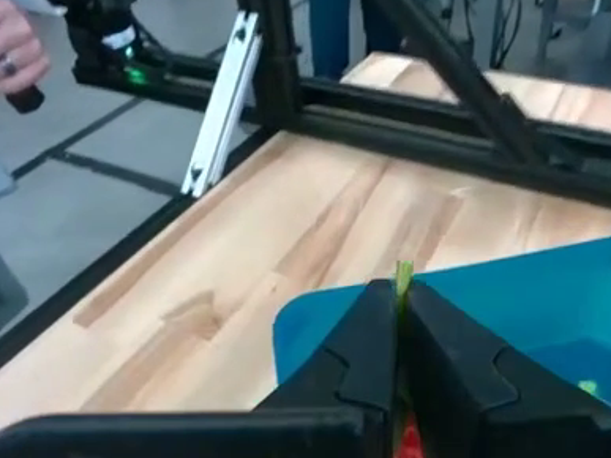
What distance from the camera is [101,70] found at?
0.571 meters

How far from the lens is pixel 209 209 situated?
396mm

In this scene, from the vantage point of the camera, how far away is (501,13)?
128.0 cm

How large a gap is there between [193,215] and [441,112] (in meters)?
0.219

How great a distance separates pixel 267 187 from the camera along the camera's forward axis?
1.341ft

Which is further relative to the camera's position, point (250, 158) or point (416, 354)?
point (250, 158)

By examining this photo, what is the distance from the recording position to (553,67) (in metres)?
1.964

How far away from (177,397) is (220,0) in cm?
335.3

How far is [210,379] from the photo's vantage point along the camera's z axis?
28.2 centimetres

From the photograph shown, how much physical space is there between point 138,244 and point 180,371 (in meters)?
0.120

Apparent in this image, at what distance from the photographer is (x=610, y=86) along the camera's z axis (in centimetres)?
172.4

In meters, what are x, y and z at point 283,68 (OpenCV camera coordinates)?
(-0.018, -0.134, 0.428)

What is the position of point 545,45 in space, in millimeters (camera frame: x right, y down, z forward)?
(1047, -804, 2113)

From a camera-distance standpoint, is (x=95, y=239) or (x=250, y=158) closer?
(x=250, y=158)

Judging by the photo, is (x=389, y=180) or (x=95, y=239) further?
(x=95, y=239)

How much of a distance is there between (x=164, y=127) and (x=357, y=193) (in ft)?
6.469

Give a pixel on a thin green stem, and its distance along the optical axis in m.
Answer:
(401, 283), 0.101 m

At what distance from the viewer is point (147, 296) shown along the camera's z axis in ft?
1.100
